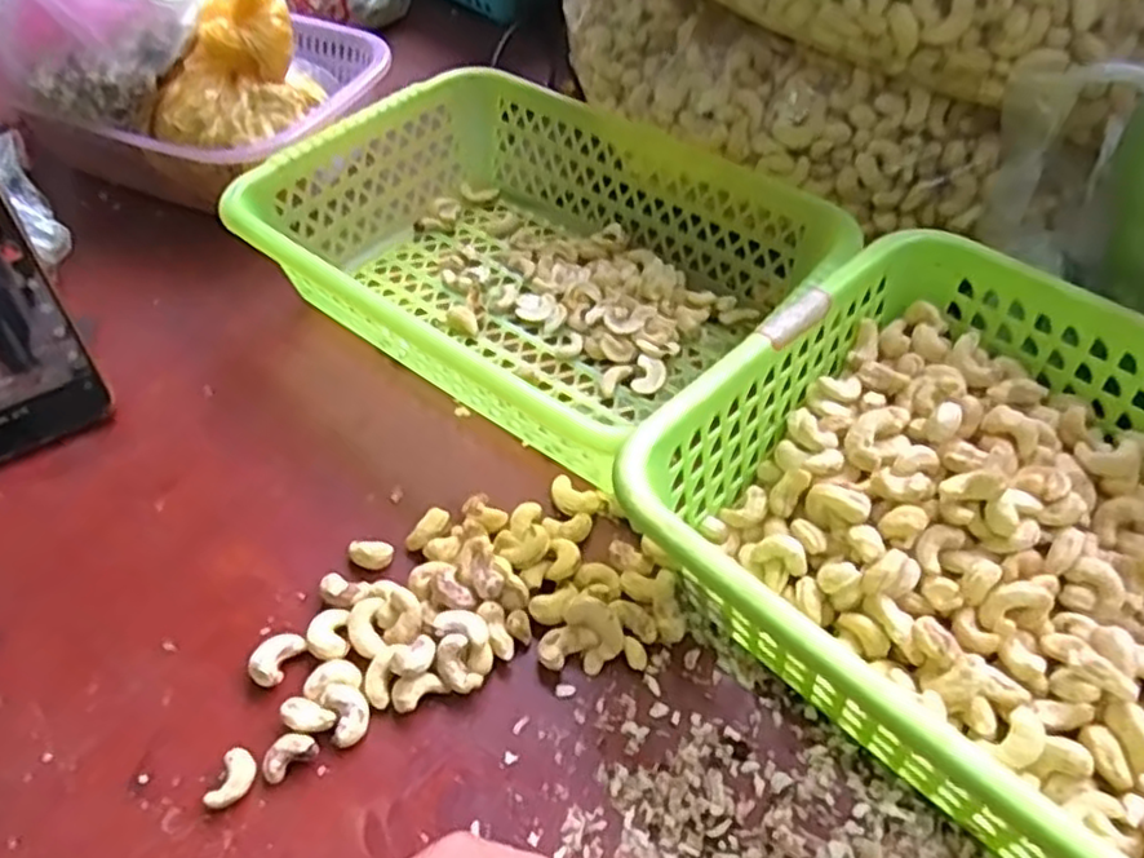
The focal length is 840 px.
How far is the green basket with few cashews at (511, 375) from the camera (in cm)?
52.2
